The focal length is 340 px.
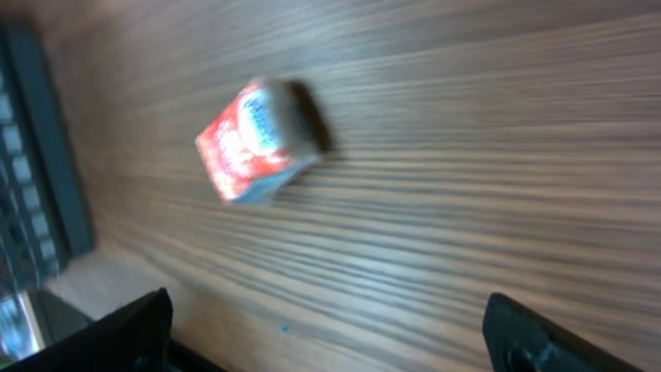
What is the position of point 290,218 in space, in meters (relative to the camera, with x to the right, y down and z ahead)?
(-0.025, 0.023, 0.232)

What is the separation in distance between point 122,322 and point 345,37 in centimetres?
15.8

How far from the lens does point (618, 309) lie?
0.136 meters

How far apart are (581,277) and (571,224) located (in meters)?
0.024

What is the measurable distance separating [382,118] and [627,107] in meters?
0.097

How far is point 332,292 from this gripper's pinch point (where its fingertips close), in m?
0.137

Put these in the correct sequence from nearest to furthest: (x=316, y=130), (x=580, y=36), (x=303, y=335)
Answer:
(x=580, y=36), (x=316, y=130), (x=303, y=335)

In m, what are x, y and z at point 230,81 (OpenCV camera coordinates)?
(-0.067, -0.072, 0.233)

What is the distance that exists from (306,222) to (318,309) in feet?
0.214

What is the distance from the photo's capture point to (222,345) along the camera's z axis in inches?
13.00

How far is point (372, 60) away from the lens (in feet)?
0.559

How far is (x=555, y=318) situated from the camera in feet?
0.493

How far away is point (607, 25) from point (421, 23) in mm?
68

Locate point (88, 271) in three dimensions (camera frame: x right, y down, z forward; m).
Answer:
(-0.370, 0.134, 0.513)

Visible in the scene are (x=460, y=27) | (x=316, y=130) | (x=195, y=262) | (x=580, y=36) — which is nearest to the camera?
(x=580, y=36)

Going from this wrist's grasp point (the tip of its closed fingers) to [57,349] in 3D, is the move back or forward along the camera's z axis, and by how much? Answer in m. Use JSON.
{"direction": "back", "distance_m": 0.034}

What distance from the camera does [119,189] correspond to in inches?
14.90

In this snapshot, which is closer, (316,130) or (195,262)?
(316,130)

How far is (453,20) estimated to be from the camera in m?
0.145

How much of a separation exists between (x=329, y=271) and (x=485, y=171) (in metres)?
0.118

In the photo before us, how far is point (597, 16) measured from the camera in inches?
4.66

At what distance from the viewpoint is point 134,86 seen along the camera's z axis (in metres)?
0.307

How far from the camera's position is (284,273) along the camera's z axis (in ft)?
0.817

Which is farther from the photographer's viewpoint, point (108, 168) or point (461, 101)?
point (108, 168)

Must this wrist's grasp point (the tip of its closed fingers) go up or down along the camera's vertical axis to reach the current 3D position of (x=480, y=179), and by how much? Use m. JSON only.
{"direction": "up", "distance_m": 0.037}

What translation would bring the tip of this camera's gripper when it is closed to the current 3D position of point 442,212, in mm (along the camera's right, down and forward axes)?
(58, -21, 74)

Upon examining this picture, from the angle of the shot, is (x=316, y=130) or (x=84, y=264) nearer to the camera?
(x=316, y=130)
